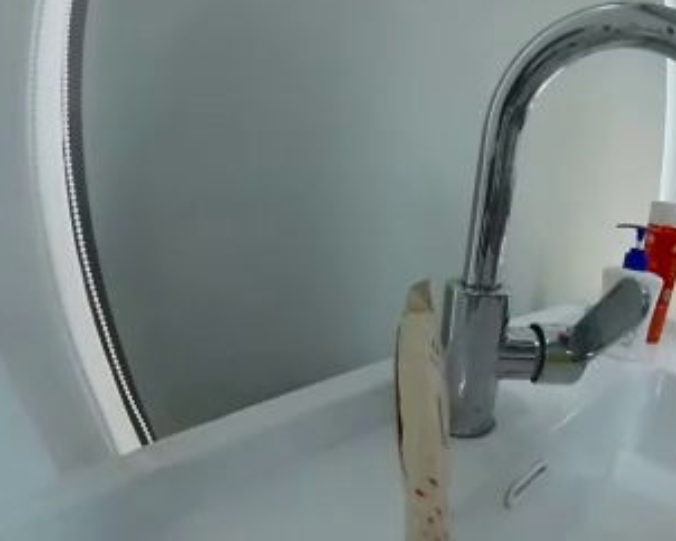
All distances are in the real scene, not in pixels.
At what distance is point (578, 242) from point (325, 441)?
717 mm

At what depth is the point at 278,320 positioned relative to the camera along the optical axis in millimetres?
349

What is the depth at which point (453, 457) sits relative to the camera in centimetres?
18.6

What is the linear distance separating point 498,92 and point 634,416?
38.8 cm

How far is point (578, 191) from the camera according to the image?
0.62 m

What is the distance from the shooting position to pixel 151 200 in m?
0.29

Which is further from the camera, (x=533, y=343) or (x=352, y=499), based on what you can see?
(x=533, y=343)

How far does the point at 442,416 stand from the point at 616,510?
333 millimetres

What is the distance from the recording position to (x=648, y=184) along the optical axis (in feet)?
2.80

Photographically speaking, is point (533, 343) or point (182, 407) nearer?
point (533, 343)

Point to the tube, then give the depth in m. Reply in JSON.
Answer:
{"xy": [426, 526], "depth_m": 0.070}

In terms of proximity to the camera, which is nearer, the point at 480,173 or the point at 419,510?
the point at 419,510

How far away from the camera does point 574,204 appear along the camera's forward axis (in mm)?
611

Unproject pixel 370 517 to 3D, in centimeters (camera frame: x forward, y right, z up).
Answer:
(14.9, 1.2, -13.1)

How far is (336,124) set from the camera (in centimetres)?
36.2

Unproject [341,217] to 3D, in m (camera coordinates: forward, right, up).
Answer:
(0.374, 0.003, 0.056)

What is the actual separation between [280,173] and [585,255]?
0.69 m

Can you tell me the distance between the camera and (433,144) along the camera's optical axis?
0.42m
